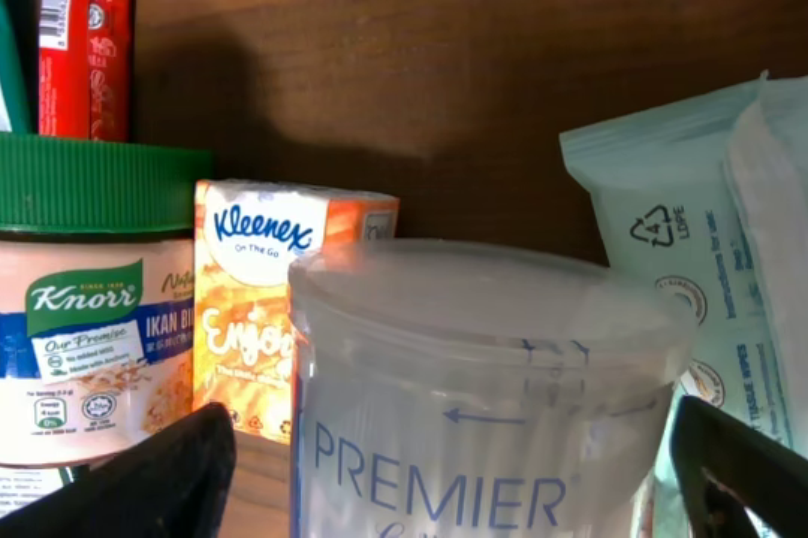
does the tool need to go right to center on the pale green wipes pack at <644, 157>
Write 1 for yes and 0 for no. 1
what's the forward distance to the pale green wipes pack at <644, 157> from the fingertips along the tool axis roughly 4.1 cm
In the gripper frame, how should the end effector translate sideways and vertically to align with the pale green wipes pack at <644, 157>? 4.6 cm right and 4.8 cm up
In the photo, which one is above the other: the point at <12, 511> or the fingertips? the fingertips
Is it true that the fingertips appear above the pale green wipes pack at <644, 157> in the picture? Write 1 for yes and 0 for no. 0
